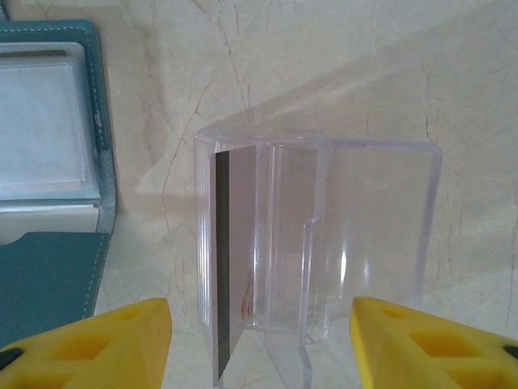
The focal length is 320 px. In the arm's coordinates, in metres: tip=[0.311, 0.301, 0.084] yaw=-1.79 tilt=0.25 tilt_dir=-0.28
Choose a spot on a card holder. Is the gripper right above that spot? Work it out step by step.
Card holder: at (53, 258)
Going straight down, the gripper lands at: (257, 237)
Error right in the picture ≈ -0.094 m
Error up in the picture ≈ -0.005 m
Picture right, in the arm's axes = (cos(yaw), sin(yaw)) = (cos(-1.79), sin(-1.79)) = (-0.217, -0.976)
Picture up, in the arm's axes = (-sin(yaw), cos(yaw)) = (0.976, -0.217)
Move = error right × picture right + error up × picture up = -0.094 × (-0.217, -0.976) + (-0.005) × (0.976, -0.217) = (0.016, 0.093) m
New position = tip + move = (0.311, 0.301) + (0.016, 0.093) = (0.327, 0.394) m
Length of the move = √(0.016² + 0.093²) = 0.094 m
Lined up (within 0.02 m)? 0.094 ≥ 0.02, so no
